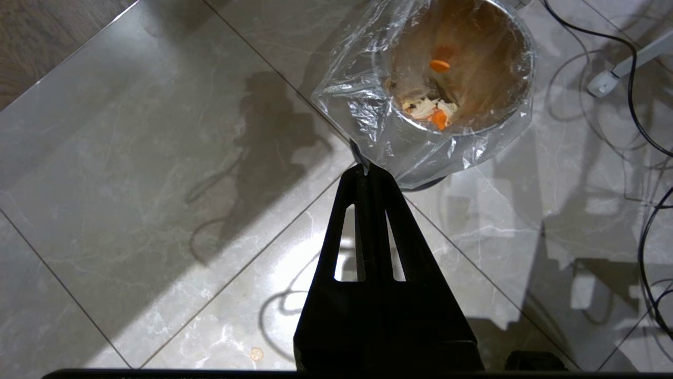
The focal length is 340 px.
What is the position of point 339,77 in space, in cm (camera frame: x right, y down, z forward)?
(0.3, -14.0, 40.1)

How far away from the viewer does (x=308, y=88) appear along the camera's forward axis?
0.73 meters

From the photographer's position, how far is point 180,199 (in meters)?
0.69

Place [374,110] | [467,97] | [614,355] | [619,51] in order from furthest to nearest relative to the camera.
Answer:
1. [619,51]
2. [614,355]
3. [467,97]
4. [374,110]

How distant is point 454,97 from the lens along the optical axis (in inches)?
24.48

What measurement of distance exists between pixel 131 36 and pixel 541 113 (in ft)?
2.97

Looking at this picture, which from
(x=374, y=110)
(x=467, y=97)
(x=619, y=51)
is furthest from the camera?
(x=619, y=51)

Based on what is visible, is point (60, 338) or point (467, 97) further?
point (60, 338)

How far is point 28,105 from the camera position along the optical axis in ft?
2.38

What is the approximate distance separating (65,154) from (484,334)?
91.4 cm

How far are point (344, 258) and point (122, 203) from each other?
0.46m

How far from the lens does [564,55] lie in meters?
0.74

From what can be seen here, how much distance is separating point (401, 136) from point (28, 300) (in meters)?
0.77

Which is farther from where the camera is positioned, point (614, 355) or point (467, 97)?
point (614, 355)

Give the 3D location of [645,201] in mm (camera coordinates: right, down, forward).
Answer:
(629, 9, 692)

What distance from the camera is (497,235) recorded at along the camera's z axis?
68.2cm

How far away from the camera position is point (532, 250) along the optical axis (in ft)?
2.22

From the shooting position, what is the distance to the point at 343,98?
1.350 ft

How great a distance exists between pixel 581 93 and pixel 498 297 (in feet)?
1.55

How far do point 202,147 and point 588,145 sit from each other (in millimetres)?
804

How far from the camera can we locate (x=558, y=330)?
25.74 inches

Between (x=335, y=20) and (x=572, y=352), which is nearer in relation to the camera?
(x=572, y=352)

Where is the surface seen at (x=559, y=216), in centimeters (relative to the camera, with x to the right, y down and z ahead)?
(44.9, 3.9, 68.7)
